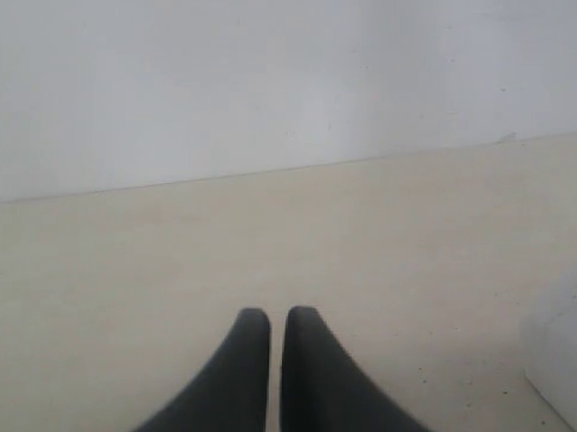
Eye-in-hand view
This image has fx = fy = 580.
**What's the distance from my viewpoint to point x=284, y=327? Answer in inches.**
4.2

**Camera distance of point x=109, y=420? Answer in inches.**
14.0

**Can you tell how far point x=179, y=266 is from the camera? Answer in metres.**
0.502

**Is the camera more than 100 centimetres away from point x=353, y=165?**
Nope.

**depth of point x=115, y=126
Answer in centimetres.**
61.3

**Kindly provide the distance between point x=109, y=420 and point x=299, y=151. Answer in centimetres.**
37.7

